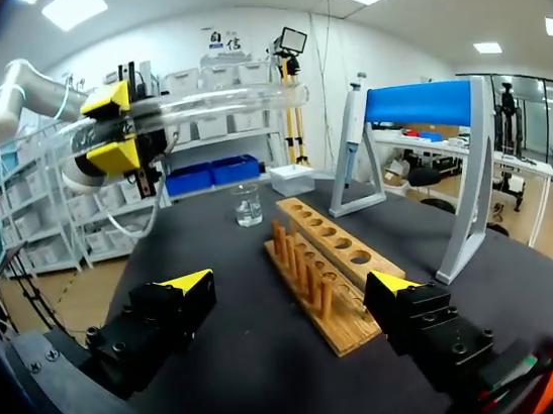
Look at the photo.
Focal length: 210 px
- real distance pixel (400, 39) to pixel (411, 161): 2.4 metres.
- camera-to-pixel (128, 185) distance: 1.6 metres.
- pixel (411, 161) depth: 2.8 metres.
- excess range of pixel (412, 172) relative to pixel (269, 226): 0.9 metres.
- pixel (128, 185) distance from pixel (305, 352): 2.0 metres.
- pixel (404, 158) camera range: 2.9 metres.
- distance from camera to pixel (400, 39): 2.5 metres.
